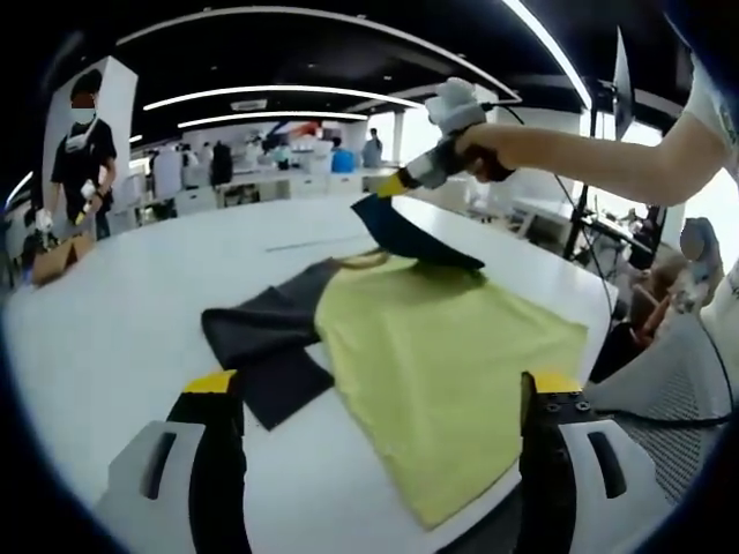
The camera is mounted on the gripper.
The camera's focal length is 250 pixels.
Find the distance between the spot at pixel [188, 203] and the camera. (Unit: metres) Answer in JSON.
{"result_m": 1.69}
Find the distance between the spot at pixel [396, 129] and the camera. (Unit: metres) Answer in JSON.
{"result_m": 5.30}
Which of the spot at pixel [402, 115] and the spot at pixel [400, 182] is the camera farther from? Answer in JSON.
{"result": "spot at pixel [402, 115]"}
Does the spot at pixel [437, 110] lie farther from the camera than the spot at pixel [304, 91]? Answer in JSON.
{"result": false}
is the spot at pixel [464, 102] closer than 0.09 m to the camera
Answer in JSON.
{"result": false}
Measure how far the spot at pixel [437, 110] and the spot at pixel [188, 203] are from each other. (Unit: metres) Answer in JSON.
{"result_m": 2.37}
